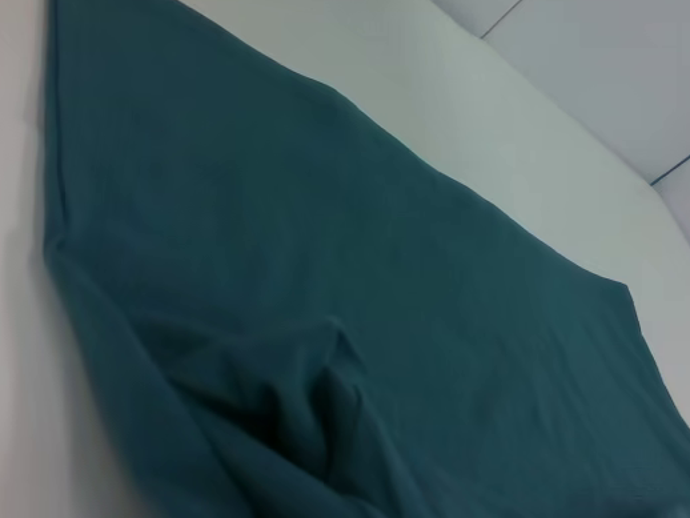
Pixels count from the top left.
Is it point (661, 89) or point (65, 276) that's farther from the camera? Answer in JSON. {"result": "point (661, 89)"}
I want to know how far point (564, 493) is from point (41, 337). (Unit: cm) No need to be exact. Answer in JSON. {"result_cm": 29}
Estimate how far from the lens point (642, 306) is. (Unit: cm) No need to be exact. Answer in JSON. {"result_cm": 75}
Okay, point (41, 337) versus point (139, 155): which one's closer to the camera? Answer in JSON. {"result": "point (41, 337)"}
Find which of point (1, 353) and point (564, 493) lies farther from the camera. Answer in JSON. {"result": "point (564, 493)"}
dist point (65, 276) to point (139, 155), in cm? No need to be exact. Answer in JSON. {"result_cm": 9}
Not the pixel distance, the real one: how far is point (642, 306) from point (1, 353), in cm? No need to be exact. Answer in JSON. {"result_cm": 63}
